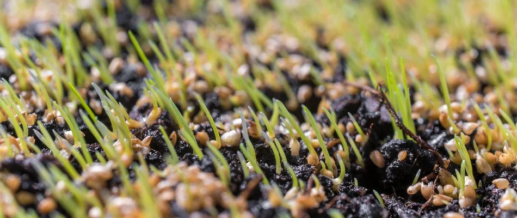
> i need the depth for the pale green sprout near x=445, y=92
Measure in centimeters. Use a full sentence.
The estimated depth of the pale green sprout near x=445, y=92 from the camera is 15.7 cm.
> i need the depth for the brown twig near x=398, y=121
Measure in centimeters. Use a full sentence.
The estimated depth of the brown twig near x=398, y=121 from the camera is 15.6 cm.
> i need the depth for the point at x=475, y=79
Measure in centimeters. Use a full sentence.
The estimated depth of the point at x=475, y=79 from the camera is 19.2 cm.
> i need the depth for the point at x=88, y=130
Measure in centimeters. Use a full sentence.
The estimated depth of the point at x=88, y=130 from the camera is 15.8 cm.
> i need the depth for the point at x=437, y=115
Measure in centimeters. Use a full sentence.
The estimated depth of the point at x=437, y=115 from the camera is 16.8 cm.
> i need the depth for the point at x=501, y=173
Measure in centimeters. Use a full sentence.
The estimated depth of the point at x=501, y=173 from the camera is 15.3 cm.
